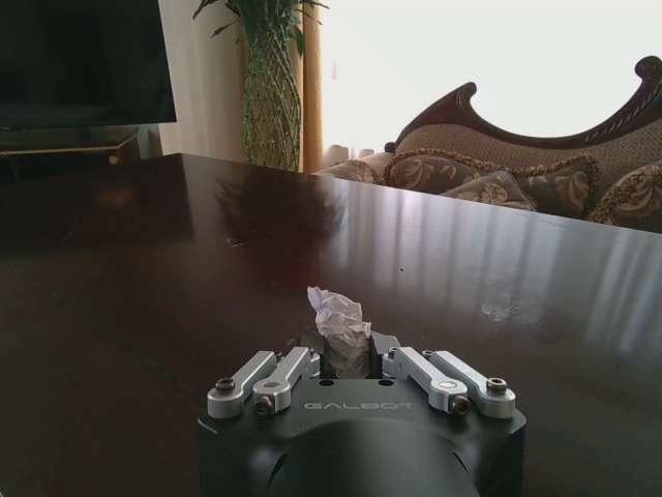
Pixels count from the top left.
From the camera's viewpoint, is the spot at (155,276) closer in than the spot at (615,324)?
[A] No
[B] Yes
[A] No
Estimate how far from the lens the spot at (188,105) is.
[A] 1623 millimeters
[B] 2511 millimeters
[C] 3885 millimeters
[B] 2511 millimeters
Distance to the spot at (182,115) exceeds distance to the spot at (41,285) by how much?
[A] 2211 millimeters
[B] 1355 millimeters
[A] 2211 millimeters
Q: distance between the spot at (182,115) and the spot at (541,360)?
[A] 1865 millimeters
[B] 3769 millimeters
[C] 1312 millimeters
[D] 2651 millimeters
[D] 2651 millimeters
Which one is closer to the lens, the spot at (108,294) or the spot at (541,360), in this image?
[A] the spot at (108,294)
[B] the spot at (541,360)
[B] the spot at (541,360)
what's the real distance the spot at (41,285) to the spot at (155,276)
[A] 55 millimeters
[B] 78 millimeters
[B] 78 millimeters
Could you work out the distance between the spot at (188,105) and the spot at (615,324)?
[A] 2669 millimeters
[B] 4164 millimeters
[C] 1711 millimeters
[D] 1097 millimeters
[A] 2669 millimeters
